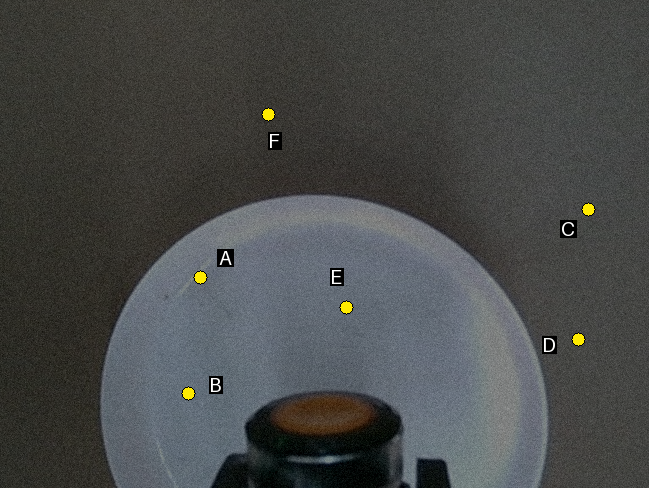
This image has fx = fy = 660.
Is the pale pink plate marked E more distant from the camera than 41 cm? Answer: No.
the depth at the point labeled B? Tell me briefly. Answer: About 29.1 cm from the camera.
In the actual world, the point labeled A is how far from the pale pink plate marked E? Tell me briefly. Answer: roughly 6.3 cm
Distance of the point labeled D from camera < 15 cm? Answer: No.
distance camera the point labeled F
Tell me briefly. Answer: That's 27.9 cm.
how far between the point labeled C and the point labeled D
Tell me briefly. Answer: It comes to 5.4 cm.
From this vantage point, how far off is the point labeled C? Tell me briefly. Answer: The depth is 25.8 cm.
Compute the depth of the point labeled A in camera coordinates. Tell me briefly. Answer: I'd estimate 28.3 cm.
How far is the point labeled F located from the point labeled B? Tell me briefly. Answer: Close to 12.6 cm.
